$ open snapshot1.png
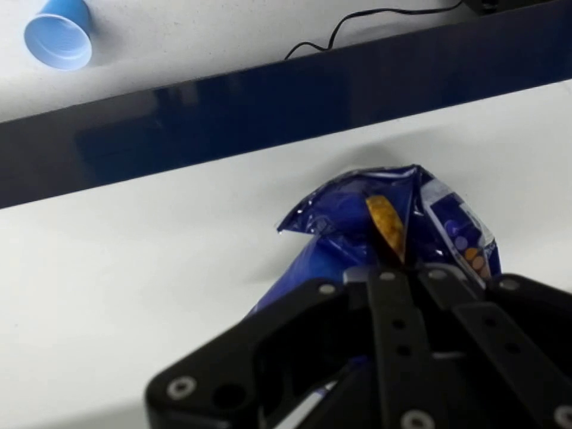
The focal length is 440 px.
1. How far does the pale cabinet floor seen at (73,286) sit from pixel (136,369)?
About 10.6 cm.
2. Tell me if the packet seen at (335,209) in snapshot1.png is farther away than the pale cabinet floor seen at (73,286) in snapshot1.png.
no
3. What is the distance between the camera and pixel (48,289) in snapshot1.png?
23.9 cm, roughly.
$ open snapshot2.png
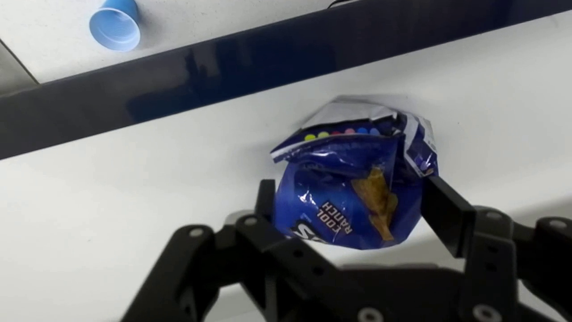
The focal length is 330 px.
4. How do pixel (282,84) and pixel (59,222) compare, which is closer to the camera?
Pixel (282,84) is in front.
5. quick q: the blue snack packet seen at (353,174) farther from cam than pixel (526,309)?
yes
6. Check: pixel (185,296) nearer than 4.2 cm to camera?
no
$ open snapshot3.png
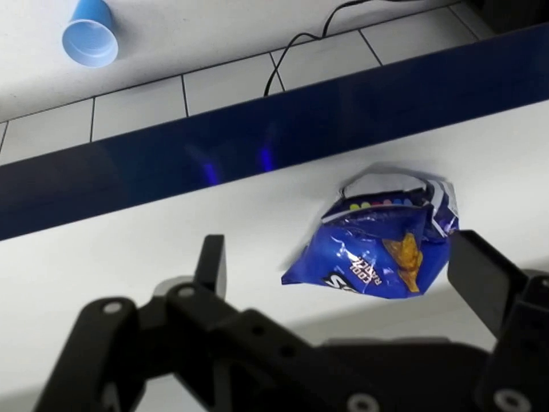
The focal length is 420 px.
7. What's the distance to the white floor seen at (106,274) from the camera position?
The camera is 29.7 cm from the white floor seen at (106,274).
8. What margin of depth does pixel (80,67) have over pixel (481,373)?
About 75.8 cm further away.
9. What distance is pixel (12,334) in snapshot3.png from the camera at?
Its depth is about 34.1 cm.
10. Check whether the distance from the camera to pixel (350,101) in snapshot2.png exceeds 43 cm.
no
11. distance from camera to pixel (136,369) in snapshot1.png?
31.8 cm, roughly.
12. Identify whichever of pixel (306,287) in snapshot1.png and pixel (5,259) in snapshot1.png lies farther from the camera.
My answer is pixel (5,259) in snapshot1.png.
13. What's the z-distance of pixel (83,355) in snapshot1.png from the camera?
Roughly 29.3 cm from the viewpoint.
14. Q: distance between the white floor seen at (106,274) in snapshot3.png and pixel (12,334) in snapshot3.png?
Best guess: 12.1 cm.
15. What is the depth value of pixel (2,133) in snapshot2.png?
It's 18.3 cm away.
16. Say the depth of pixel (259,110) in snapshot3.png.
The camera is 29.1 cm from pixel (259,110) in snapshot3.png.
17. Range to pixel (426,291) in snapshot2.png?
Estimated at 8.7 cm.
